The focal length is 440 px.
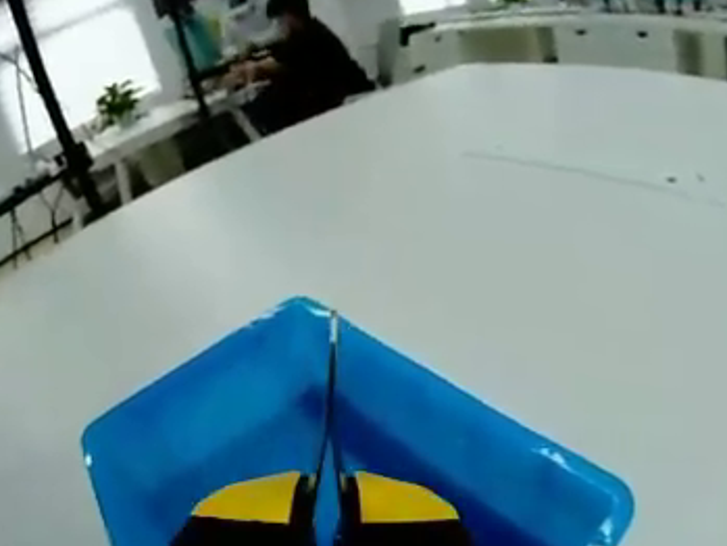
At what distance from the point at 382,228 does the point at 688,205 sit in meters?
0.264

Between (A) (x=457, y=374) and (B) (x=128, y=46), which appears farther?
(B) (x=128, y=46)

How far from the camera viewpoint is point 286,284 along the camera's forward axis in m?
0.323

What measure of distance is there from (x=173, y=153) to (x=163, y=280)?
253.2cm

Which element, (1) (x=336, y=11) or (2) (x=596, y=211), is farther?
(1) (x=336, y=11)

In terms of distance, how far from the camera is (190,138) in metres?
2.477

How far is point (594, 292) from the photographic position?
23.6 cm

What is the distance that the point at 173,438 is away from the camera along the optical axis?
0.176 metres

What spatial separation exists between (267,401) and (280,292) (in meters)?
0.121

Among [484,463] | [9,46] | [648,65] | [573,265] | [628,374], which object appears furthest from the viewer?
[9,46]

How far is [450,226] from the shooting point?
0.342 metres

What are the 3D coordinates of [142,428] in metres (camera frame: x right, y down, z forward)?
(-0.094, 0.069, 0.165)

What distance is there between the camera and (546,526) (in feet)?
0.373

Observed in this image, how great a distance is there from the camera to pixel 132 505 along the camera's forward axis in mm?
139

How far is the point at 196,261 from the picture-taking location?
39.4 centimetres

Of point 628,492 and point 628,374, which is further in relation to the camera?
point 628,374

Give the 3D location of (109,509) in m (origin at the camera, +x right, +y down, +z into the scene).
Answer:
(-0.086, 0.084, 0.118)

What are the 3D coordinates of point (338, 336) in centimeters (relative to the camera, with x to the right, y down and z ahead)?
(-1.0, 2.6, 17.8)

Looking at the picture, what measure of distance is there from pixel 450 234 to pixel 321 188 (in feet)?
0.654

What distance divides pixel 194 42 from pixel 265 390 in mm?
1777

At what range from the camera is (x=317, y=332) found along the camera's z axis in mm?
192

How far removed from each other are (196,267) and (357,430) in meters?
0.258

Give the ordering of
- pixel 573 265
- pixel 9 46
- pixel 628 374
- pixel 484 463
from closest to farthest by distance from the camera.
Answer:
1. pixel 484 463
2. pixel 628 374
3. pixel 573 265
4. pixel 9 46
